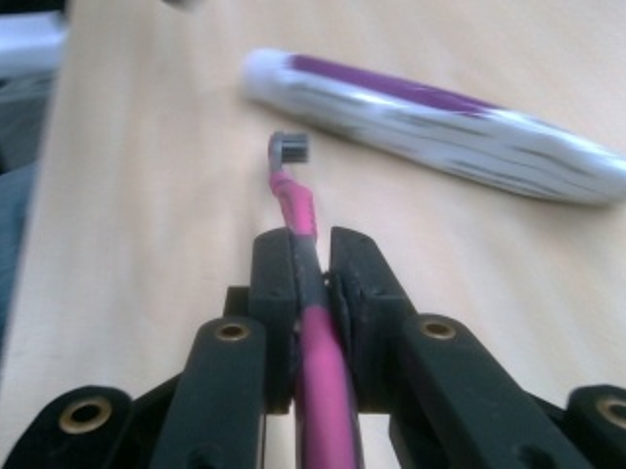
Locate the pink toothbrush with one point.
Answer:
[300, 210]

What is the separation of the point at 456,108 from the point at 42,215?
0.654ft

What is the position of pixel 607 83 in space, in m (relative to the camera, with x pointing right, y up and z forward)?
(0.167, 0.087, 0.259)

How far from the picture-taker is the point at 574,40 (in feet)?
0.923

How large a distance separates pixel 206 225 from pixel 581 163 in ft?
0.533

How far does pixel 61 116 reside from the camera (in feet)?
0.751

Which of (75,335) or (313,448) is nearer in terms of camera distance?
(313,448)

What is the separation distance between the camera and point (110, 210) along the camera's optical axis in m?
0.195

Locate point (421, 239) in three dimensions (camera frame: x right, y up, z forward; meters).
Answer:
(0.048, -0.002, 0.195)

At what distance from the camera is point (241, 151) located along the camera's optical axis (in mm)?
219

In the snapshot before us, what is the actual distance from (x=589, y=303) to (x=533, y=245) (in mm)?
31

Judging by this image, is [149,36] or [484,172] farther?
[149,36]

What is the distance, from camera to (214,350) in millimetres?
62

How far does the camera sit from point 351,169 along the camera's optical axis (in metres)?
0.216

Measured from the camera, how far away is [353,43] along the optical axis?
0.898 feet

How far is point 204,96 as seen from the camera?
0.242 metres

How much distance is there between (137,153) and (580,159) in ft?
0.671
